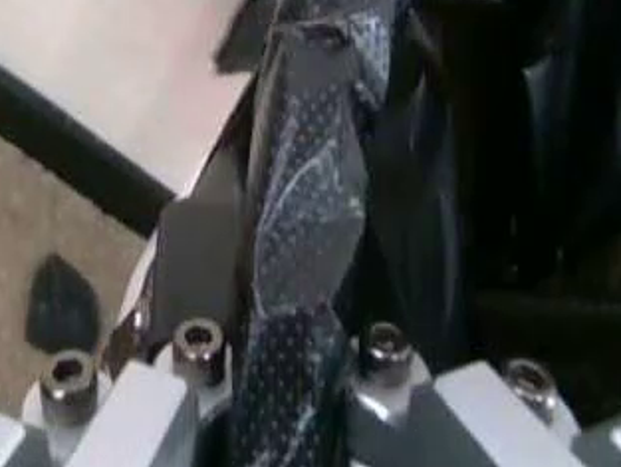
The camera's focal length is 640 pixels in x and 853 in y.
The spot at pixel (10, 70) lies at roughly 44cm from the camera.
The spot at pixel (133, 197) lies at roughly 52cm from the camera.
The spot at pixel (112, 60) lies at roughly 43cm from the camera.
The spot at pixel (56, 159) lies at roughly 49cm from the camera.
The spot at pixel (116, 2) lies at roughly 40cm from the camera.
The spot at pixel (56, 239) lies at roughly 49cm from the camera.
